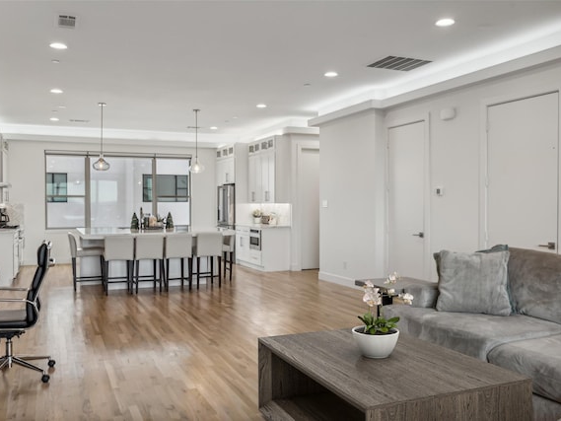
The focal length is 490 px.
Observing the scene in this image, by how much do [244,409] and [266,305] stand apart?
3272 mm

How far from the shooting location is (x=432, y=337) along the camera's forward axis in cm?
351

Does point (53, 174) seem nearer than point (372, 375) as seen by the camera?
No

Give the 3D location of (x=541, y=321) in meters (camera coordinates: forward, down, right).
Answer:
(3.44, 0.78, 1.82)

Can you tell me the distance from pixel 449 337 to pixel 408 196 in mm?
3605

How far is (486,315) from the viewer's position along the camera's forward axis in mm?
3654

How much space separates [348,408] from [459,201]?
380cm

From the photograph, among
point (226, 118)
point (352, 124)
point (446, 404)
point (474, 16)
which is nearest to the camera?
point (446, 404)

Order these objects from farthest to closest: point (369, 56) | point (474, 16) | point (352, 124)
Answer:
1. point (352, 124)
2. point (369, 56)
3. point (474, 16)

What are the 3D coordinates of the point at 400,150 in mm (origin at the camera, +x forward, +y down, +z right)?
(6878, -843, 1684)

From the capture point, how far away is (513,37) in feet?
16.3

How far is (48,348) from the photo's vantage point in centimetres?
448

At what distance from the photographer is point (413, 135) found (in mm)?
6641

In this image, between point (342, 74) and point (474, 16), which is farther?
point (342, 74)

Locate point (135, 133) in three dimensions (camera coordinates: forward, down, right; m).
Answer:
(11.33, -1.79, -3.37)

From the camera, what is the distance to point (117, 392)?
3.43 meters

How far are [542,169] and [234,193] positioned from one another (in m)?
7.09

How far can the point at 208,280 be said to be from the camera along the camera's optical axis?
839 cm

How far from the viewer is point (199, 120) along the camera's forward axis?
985cm

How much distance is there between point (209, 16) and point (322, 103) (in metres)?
4.04

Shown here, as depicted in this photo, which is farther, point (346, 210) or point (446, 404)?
point (346, 210)

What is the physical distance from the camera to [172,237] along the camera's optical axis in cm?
746

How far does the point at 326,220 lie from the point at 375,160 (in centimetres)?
166
